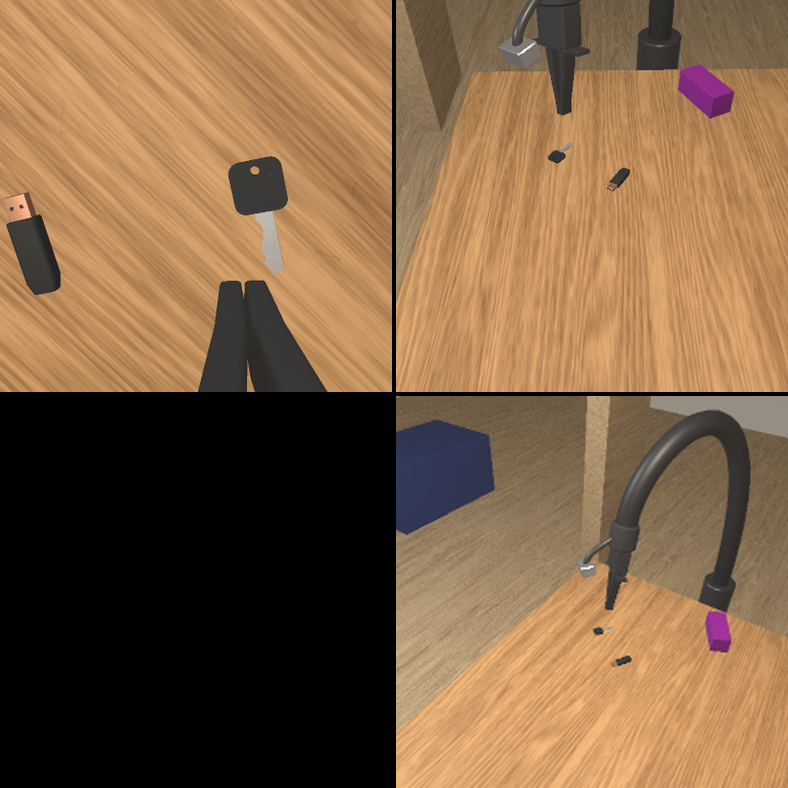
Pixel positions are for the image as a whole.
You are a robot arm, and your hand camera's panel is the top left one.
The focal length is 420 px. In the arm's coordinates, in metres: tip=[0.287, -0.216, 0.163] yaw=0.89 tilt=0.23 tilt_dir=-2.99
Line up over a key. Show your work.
Key: at (262, 200)
Going straight down, the gripper lands at: (255, 231)
Error right in the picture: about 0.003 m
Error up in the picture: about 0.014 m
Picture right, in the arm's axes = (cos(yaw), sin(yaw)) = (cos(0.89), sin(0.89)) = (0.629, 0.777)
Picture up, in the arm's axes = (-sin(yaw), cos(yaw)) = (-0.777, 0.629)
Move = error right * picture right + error up * picture up = 0.003 * (0.629, 0.777) + 0.014 * (-0.777, 0.629) = (-0.009, 0.011) m
Goal = tip + move = (0.287, -0.216) + (-0.009, 0.011) = (0.278, -0.205) m
Distance to move = sqrt((-0.009)^2 + 0.011^2) = 0.014 m
Lined up before moving (within 0.02 m)? 0.014 < 0.02, so yes
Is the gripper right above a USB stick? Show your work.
USB stick: at (32, 245)
Going straight down, the gripper lands at: (255, 231)
Error right in the picture: about -0.105 m
Error up in the picture: about -0.008 m
Picture right, in the arm's axes = (cos(yaw), sin(yaw)) = (cos(0.89), sin(0.89)) = (0.629, 0.777)
Picture up, in the arm's axes = (-sin(yaw), cos(yaw)) = (-0.777, 0.629)
Move = error right * picture right + error up * picture up = -0.105 * (0.629, 0.777) + (-0.008) * (-0.777, 0.629) = (-0.060, -0.087) m
Goal = tip + move = (0.287, -0.216) + (-0.060, -0.087) = (0.227, -0.303) m
Distance to move = sqrt((-0.060)^2 + (-0.087)^2) = 0.106 m
Lined up (within 0.02 m)? 0.106 >= 0.02, so no
